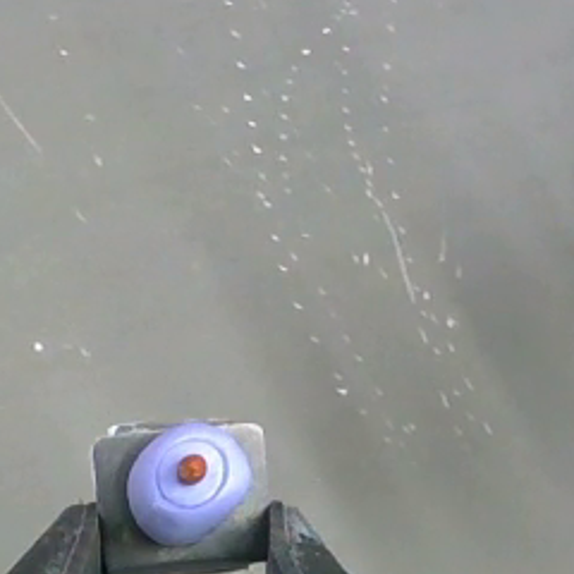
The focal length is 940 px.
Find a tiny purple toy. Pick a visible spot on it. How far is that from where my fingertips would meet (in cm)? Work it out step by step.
Where the fingertips would meet: at (185, 531), depth ≈ 14.9 cm
Tiny purple toy: at (192, 479), depth ≈ 13.3 cm
Ahead = object depth - fingertip depth = 13.3 - 14.9 = -1.6 cm
Right of the fingertips ≈ 0.1 cm
Down from the fingertips ≈ -0.9 cm
Total distance = √(ahead² + right² + down²) = √((-1.6)² + 0.1² + (-0.9)²) = 1.8 cm
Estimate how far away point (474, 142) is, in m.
0.395
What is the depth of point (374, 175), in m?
0.378
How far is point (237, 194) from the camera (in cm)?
35.9
